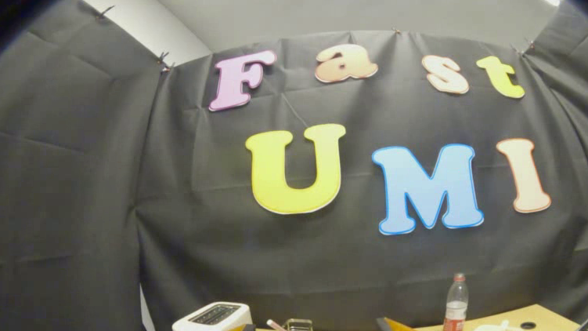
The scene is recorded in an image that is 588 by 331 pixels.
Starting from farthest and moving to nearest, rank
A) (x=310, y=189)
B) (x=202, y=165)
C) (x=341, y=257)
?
(x=202, y=165) → (x=310, y=189) → (x=341, y=257)

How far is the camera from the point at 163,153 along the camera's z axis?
3.348 ft

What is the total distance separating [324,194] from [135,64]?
1367mm

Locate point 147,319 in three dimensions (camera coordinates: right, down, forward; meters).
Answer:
(-0.685, 0.723, 0.771)

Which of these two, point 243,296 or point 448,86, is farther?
point 448,86

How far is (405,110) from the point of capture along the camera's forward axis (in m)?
0.862

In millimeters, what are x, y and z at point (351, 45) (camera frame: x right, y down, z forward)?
(264, -696, 1103)

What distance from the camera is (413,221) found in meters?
0.708

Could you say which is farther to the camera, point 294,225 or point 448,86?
point 448,86

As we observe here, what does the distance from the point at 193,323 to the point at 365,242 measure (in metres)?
0.562

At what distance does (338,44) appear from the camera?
3.686 ft

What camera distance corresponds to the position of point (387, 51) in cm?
103.5

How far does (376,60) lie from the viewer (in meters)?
1.016

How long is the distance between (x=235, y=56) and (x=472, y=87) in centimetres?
117.6

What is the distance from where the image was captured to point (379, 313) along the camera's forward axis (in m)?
0.641

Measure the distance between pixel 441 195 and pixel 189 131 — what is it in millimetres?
1032

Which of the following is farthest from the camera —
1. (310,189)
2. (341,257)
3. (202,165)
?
(202,165)

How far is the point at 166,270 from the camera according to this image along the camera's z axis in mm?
820

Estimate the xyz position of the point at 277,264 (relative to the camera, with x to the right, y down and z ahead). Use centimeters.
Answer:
(-5.7, 36.1, 75.0)

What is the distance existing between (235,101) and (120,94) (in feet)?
2.078

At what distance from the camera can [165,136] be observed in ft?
3.496

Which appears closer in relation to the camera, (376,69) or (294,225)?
(294,225)

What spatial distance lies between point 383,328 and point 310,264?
0.675 meters
